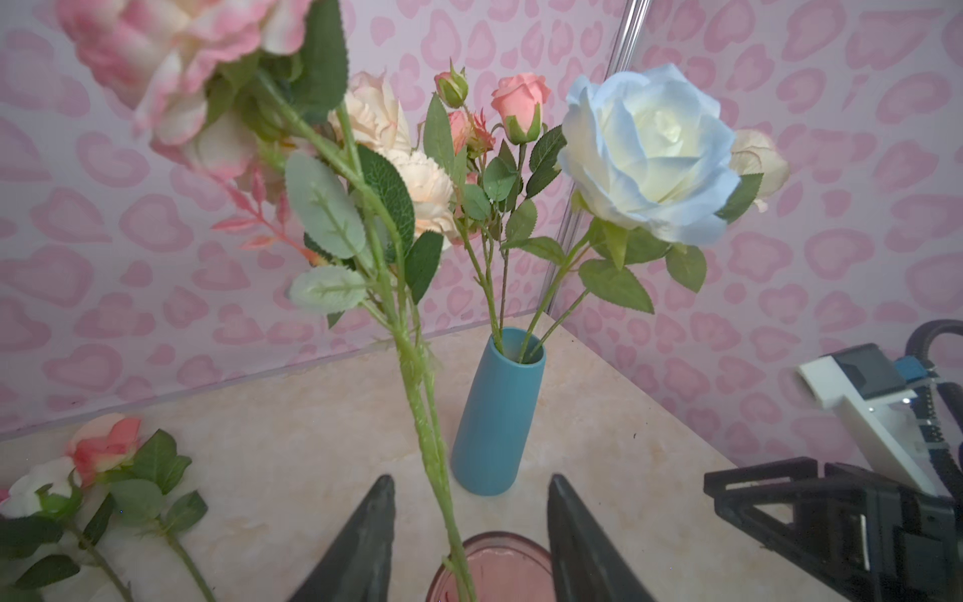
the vase at x=503, y=396 approach depth from the fingertips (cm) ... 24.0
the vase at x=503, y=396 horizontal side vs hand ... right
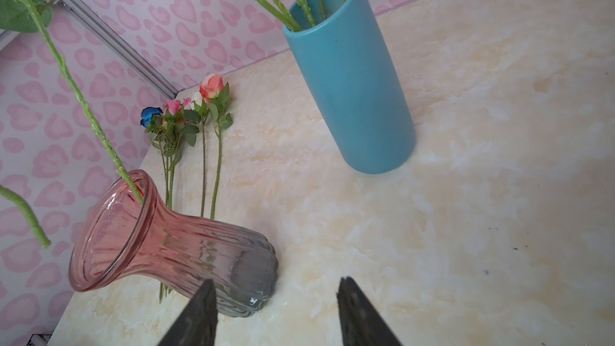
the blue vase at x=340, y=51 approach depth from the fingertips (cm) ... 15.3
the pink vase at x=152, y=241 horizontal side vs hand ... left
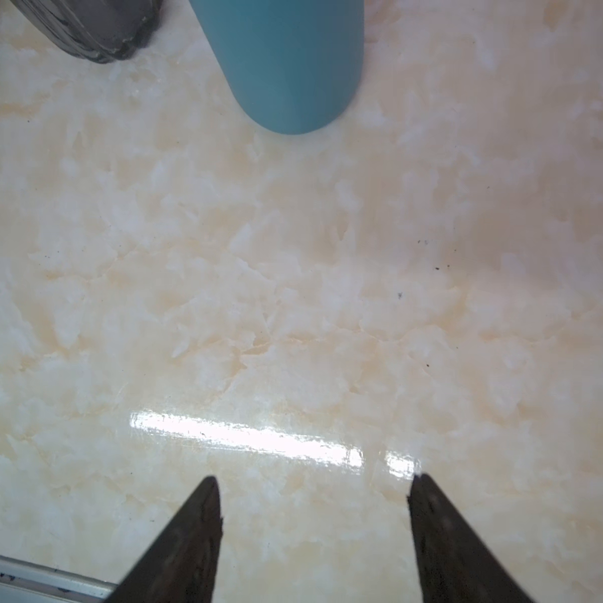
the blue vase at x=288, y=46 approach depth from the fingertips (cm) ... 14.3
the blue vase at x=288, y=46 horizontal side vs hand ... left
